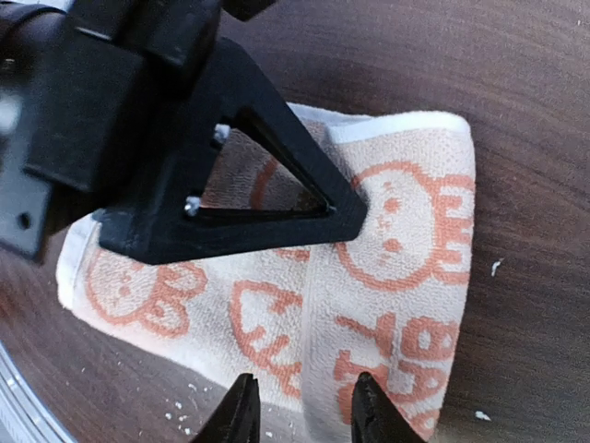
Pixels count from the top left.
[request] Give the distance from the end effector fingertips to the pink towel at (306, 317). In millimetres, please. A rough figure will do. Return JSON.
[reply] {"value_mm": 29}
